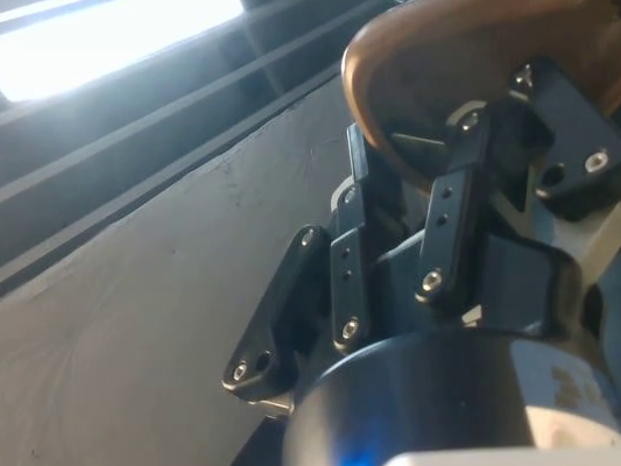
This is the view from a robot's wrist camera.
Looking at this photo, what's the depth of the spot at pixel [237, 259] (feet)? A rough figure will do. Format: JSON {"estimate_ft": 7}
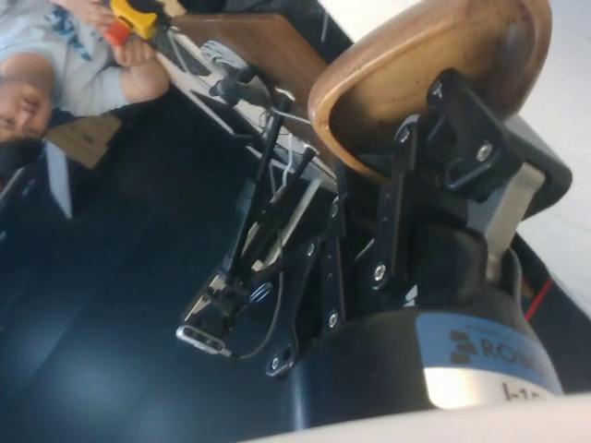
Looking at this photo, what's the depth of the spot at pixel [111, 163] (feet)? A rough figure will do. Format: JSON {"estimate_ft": 10}
